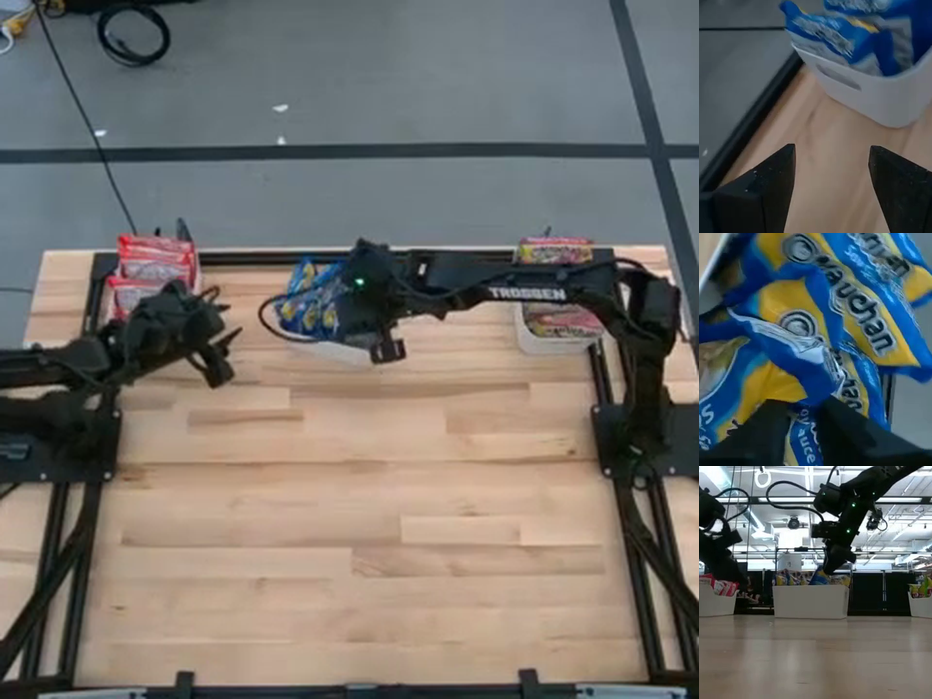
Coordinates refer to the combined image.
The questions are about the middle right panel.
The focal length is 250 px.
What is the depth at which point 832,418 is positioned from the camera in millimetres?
80

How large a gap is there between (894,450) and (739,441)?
37 mm

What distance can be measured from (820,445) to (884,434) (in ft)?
0.100

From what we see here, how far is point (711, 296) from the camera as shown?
19.4 cm

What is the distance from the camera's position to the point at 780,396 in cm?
9.3

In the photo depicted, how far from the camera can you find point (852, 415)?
8.0 centimetres

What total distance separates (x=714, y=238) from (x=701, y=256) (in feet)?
0.065

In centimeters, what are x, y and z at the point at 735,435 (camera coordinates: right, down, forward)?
(-2.1, 2.2, 6.2)

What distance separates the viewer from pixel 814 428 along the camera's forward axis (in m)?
0.101

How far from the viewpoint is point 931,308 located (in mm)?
1777

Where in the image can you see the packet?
(788, 347)

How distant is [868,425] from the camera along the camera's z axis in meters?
0.074

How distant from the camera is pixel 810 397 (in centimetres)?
9.8

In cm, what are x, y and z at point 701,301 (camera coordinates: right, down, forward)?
(-9.1, -3.9, 19.0)
